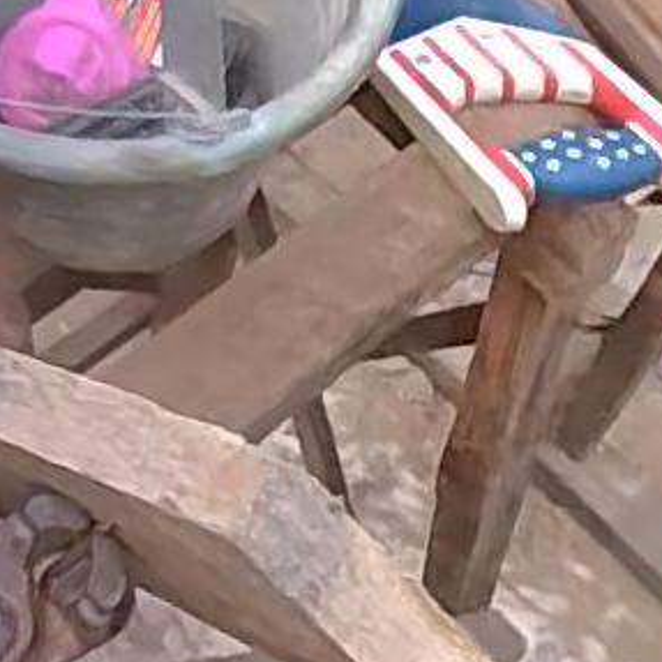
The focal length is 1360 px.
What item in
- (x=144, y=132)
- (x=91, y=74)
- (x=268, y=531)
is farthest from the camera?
(x=91, y=74)

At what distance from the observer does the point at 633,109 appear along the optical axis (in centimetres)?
71.5

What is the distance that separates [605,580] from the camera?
2176 mm

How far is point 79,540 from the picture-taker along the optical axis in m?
0.25

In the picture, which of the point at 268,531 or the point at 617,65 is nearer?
the point at 268,531

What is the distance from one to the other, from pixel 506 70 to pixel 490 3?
0.157ft

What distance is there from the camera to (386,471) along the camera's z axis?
226.8 centimetres

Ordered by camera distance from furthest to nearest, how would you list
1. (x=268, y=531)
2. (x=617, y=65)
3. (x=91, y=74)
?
(x=617, y=65), (x=91, y=74), (x=268, y=531)

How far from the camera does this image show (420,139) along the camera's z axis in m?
0.71

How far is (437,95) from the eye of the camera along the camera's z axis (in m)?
0.71

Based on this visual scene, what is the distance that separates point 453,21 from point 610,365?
4.664 feet

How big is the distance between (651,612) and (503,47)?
1592 mm

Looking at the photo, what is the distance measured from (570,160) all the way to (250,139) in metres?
0.22

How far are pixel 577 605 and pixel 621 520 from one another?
0.15 meters

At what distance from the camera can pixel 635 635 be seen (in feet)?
7.11

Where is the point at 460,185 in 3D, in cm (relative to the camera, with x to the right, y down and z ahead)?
(6.5, -7.3, 68.8)

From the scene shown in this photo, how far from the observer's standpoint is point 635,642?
216.3 centimetres

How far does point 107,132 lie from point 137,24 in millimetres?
177

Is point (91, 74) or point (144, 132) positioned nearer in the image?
point (144, 132)

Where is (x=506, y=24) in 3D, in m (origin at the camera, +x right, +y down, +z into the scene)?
(0.096, -0.168, 0.740)

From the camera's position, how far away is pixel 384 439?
226.5cm

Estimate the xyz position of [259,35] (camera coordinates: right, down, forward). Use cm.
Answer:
(-3.6, -15.0, 68.0)
